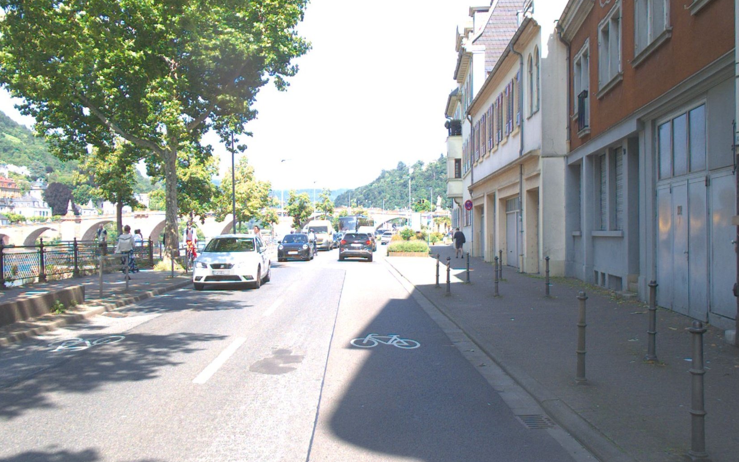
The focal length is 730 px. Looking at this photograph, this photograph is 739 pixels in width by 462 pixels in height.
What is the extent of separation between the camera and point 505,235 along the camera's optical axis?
103ft

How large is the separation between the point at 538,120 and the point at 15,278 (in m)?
16.4

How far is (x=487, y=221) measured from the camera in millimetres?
35399

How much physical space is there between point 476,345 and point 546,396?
3267 millimetres

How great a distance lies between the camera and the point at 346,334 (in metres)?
10.7

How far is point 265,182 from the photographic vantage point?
63256 mm

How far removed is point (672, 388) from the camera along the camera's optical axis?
6.70 metres

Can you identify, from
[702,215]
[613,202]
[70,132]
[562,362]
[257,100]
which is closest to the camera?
[562,362]

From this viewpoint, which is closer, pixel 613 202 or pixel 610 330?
pixel 610 330

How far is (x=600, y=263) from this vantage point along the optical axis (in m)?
18.7

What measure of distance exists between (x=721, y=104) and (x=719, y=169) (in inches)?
35.5

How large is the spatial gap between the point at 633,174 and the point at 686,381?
31.4ft

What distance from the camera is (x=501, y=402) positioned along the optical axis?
6.74 metres

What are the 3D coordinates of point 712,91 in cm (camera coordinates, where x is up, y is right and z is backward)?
(200, 514, -1093)

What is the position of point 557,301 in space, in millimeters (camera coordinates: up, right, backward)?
(-1340, 3764, -14599)

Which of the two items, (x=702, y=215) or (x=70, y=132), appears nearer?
(x=702, y=215)

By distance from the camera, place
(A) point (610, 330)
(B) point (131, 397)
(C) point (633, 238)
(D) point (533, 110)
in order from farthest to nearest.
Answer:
(D) point (533, 110) → (C) point (633, 238) → (A) point (610, 330) → (B) point (131, 397)

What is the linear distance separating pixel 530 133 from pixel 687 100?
42.0ft

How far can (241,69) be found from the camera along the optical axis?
27049 mm

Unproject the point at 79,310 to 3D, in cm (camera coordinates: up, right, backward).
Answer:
(-141, -541, -1352)

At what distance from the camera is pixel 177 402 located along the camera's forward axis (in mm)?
6483

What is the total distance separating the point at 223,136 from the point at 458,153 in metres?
24.2
